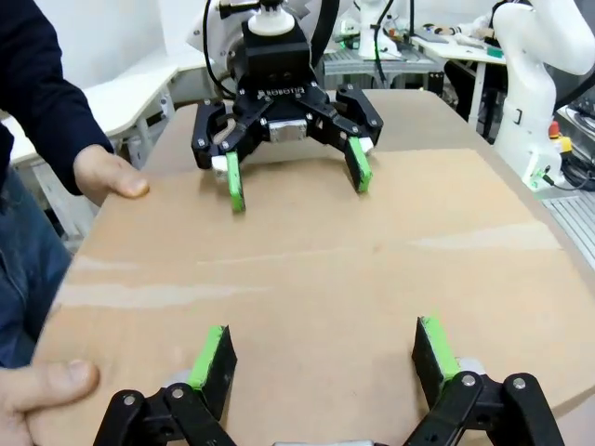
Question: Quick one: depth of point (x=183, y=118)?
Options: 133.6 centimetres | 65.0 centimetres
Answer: 65.0 centimetres

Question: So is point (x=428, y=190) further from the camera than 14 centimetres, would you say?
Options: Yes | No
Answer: Yes

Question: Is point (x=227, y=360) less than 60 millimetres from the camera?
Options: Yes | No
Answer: No

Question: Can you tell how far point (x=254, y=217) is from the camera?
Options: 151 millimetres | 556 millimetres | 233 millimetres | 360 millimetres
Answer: 233 millimetres

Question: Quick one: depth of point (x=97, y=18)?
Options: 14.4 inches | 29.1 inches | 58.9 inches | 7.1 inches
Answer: 58.9 inches

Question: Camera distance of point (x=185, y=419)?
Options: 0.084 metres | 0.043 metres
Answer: 0.084 metres

